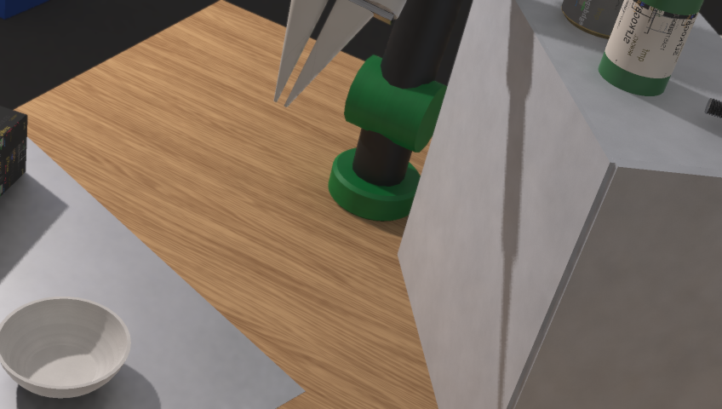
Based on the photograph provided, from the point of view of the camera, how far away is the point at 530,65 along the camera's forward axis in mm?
803

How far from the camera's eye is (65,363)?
88.5 cm

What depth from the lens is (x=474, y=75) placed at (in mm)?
924

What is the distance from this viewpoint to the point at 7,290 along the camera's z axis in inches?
37.20

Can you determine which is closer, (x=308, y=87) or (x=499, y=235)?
(x=499, y=235)

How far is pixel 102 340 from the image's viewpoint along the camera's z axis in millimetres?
900

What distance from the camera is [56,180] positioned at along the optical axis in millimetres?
1092

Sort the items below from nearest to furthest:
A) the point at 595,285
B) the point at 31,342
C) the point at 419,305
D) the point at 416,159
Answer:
1. the point at 595,285
2. the point at 31,342
3. the point at 419,305
4. the point at 416,159

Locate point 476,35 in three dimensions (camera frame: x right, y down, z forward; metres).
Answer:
(0.103, -0.151, 0.929)

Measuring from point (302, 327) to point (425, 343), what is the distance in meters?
0.118

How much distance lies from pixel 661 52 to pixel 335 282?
0.442m

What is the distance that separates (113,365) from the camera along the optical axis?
876mm

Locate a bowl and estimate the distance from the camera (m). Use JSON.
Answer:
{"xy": [63, 346], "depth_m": 0.899}

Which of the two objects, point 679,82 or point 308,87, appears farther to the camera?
point 308,87

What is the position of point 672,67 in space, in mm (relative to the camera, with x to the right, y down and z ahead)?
(223, -98, 746)

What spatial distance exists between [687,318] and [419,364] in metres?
0.302

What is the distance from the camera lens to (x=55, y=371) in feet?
2.871

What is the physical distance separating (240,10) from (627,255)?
3.047 ft
